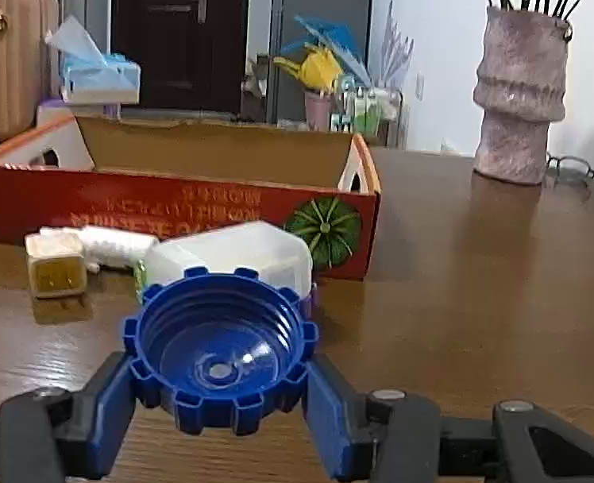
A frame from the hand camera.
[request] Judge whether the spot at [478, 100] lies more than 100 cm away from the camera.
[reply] No.
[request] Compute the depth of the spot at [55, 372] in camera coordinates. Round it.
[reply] It's roughly 31 cm from the lens.
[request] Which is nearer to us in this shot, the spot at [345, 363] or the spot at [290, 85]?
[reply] The spot at [345, 363] is closer.
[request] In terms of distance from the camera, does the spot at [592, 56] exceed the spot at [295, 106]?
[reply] No.
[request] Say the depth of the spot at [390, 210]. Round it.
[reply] Somewhere near 63 cm.
